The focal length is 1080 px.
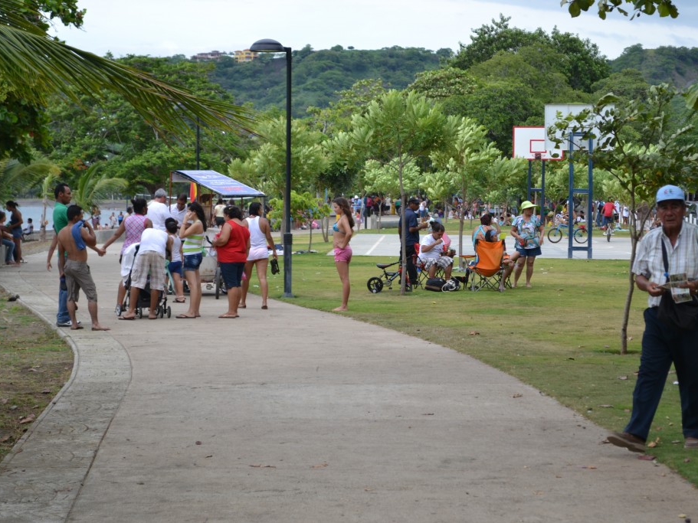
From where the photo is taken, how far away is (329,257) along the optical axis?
3167cm

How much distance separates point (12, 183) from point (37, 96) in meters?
27.9

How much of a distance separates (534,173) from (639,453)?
190 feet

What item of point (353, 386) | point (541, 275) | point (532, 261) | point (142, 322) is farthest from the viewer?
point (541, 275)

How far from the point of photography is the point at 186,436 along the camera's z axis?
711cm

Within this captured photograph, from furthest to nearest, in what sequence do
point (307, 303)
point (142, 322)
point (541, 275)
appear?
point (541, 275) > point (307, 303) > point (142, 322)

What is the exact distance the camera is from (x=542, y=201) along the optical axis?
34.6m

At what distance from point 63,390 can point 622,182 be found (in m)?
6.55

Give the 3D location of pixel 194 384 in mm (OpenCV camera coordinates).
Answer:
(-1301, 1042, 9136)

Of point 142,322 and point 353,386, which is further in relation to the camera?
point 142,322

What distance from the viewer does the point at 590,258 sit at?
31295 mm

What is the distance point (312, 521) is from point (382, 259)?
83.1ft

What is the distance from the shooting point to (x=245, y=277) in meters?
16.0

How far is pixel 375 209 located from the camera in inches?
2527

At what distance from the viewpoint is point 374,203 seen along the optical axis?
2507 inches

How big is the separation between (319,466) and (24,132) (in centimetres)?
1841

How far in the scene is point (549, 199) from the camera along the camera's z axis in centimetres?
6603

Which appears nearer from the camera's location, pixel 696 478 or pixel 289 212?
pixel 696 478

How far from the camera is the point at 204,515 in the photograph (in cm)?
529

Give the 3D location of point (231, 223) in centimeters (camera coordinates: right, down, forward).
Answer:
(-163, -52, 1497)

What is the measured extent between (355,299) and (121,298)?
195 inches

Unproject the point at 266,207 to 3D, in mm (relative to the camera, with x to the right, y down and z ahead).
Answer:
(-4195, -2719, 54823)

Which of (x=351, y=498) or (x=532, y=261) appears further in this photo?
(x=532, y=261)
